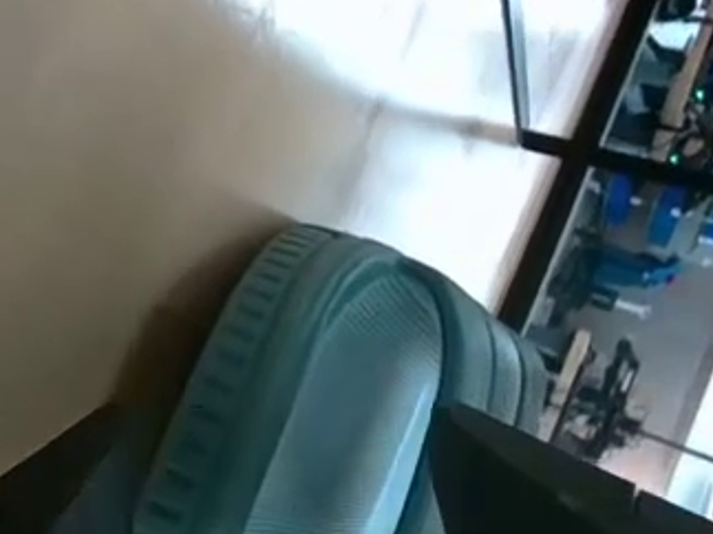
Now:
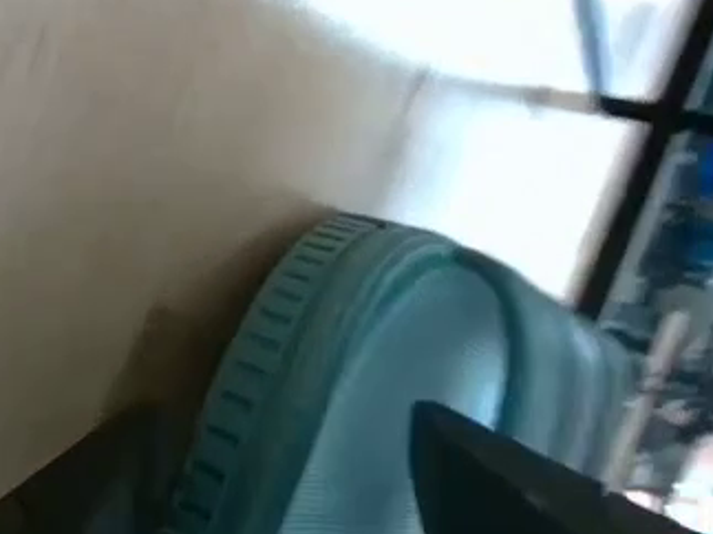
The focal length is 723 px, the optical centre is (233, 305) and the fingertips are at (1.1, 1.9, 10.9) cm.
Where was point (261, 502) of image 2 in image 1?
[241, 473]
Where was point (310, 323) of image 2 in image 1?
[280, 319]
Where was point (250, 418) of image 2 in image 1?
[229, 402]
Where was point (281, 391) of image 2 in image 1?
[256, 380]
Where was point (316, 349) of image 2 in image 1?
[286, 343]
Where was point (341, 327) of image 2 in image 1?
[307, 324]
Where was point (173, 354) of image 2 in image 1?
[163, 344]
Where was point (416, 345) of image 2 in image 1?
[365, 345]
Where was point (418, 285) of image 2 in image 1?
[370, 290]
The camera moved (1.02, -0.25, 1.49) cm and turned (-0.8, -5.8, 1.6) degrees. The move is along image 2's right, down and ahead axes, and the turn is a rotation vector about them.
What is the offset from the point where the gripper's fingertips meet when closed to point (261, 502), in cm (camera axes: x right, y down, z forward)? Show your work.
Same point in image 1: (241, 473)
Lens distortion: small
Corrected for the turn = (241, 473) rotated by (0.8, 5.8, -1.6) degrees = (319, 462)
Disparity in x = 319 − 261 = 58 px
Pixels from centre = 319 − 233 = 86 px
Depth = (focal length × move right − pixels from centre × move ahead) ÷ disparity = (723 × 1.02 − 86 × 1.49) ÷ 58 = (737.46 − 128.14) ÷ 58 = 609.32 ÷ 58 = 10.5 cm
Right of the camera = (x − centre x) × depth ÷ focal length = (261 − 233) × 10.5 ÷ 723 = 0.4 cm
Down from the camera = (y − centre y) × depth ÷ focal length = (502 − 305) × 10.5 ÷ 723 = 2.9 cm
From the fingertips = (right, down, depth) − fingertips = (0.4, 2.9, 10.5) − (1.1, 1.9, 10.9) = (-0.7, 1.0, -0.4) cm
Between the fingers? yes
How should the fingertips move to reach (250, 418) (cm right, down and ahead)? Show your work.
Same point in image 1: (229, 402)
Lens distortion: small
Corrected for the turn = (229, 402) rotated by (0.8, 5.8, -1.6) degrees = (305, 391)
Disparity in x = 305 − 250 = 55 px
Pixels from centre = 305 − 233 = 72 px
Depth = (focal length × move right − pixels from centre × move ahead) ÷ disparity = (723 × 1.02 − 72 × 1.49) ÷ 55 = (737.46 − 107.28) ÷ 55 = 630.18 ÷ 55 = 11.5 cm
Right of the camera = (x − centre x) × depth ÷ focal length = (250 − 233) × 11.5 ÷ 723 = 0.3 cm
Down from the camera = (y − centre y) × depth ÷ focal length = (418 − 305) × 11.5 ÷ 723 = 1.8 cm
From the fingertips = (right, down, depth) − fingertips = (0.3, 1.8, 11.5) − (1.1, 1.9, 10.9) = (-0.8, -0.1, 0.6) cm
Between the fingers? maybe
